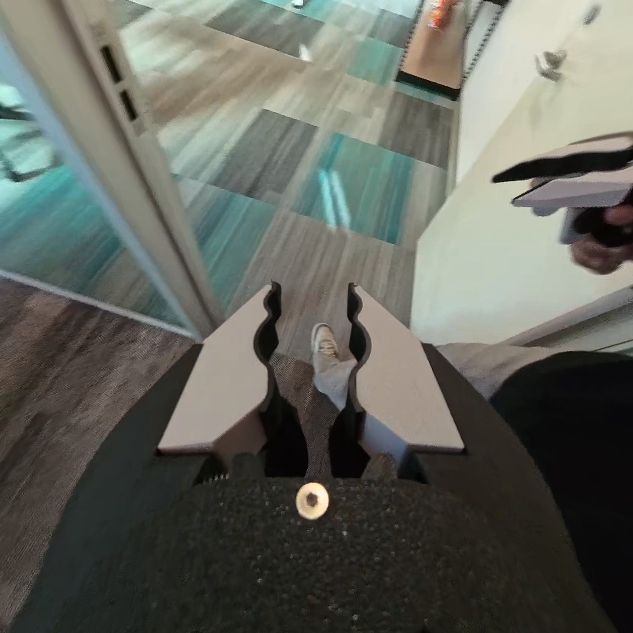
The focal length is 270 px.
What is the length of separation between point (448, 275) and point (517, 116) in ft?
1.951

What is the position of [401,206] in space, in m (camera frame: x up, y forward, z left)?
(0.736, 1.782, -0.570)

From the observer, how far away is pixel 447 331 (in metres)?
1.006

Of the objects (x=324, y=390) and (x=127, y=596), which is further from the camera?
(x=324, y=390)

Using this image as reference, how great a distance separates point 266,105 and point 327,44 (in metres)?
1.339

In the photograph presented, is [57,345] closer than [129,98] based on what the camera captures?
No

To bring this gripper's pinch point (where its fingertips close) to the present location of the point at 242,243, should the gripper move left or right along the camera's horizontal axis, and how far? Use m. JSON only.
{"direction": "left", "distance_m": 0.407}

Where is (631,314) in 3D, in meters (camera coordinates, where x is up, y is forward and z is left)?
(0.004, 0.486, -0.575)

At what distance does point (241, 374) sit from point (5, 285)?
5.715 ft

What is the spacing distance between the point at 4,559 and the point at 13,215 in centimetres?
146.6

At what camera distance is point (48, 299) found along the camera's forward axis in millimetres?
1175

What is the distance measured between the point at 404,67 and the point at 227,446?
137.14 inches

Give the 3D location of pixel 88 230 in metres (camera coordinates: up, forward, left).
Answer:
(0.440, 1.356, 1.165)

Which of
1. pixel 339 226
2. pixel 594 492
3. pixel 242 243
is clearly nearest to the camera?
pixel 594 492

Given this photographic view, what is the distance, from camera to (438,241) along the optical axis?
4.333ft

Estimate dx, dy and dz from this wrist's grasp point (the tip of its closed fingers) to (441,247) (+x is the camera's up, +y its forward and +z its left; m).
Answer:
(0.315, 1.119, -0.601)

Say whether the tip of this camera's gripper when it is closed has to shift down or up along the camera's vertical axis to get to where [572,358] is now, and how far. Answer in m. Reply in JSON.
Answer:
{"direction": "down", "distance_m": 0.066}

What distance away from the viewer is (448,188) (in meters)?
1.939

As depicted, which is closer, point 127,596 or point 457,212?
point 127,596

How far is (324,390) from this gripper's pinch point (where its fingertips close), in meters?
0.894

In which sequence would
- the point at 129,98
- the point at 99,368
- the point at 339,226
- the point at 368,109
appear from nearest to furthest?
the point at 129,98 < the point at 99,368 < the point at 339,226 < the point at 368,109

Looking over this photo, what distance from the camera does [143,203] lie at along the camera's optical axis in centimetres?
47.8

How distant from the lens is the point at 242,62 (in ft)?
7.485

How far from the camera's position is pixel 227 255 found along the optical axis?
141.4 centimetres

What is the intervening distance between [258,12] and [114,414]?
3.918 m

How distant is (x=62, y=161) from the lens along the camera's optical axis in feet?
5.009

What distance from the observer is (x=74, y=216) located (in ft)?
4.524
